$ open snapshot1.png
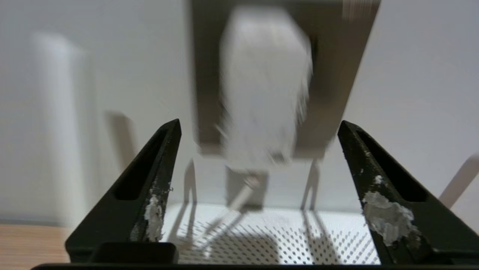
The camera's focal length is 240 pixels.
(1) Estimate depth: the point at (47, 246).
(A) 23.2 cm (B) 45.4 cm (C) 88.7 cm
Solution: A
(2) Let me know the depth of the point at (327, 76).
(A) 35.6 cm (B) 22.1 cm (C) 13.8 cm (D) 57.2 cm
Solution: C
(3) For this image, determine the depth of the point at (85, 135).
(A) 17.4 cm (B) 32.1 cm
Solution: A
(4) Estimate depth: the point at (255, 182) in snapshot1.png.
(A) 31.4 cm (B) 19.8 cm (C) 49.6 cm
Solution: B
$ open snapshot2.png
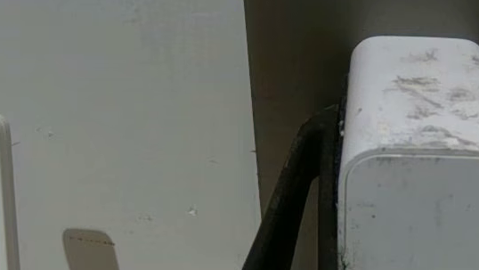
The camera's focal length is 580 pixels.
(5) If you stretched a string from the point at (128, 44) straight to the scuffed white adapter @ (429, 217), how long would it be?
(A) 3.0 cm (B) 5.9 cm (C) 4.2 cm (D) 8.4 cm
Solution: D
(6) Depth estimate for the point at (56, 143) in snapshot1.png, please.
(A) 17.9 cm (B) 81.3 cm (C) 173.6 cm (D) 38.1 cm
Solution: A
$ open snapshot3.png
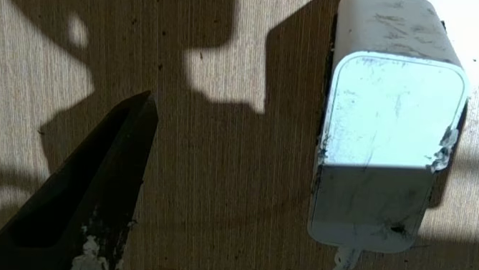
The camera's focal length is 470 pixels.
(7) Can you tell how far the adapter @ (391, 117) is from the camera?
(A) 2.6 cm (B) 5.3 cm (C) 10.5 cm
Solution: C
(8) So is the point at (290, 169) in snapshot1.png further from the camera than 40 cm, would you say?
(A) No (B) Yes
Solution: A
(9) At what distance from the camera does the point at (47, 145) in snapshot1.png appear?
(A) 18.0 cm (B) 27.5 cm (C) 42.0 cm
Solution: A
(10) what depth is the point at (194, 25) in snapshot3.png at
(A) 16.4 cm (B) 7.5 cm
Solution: A
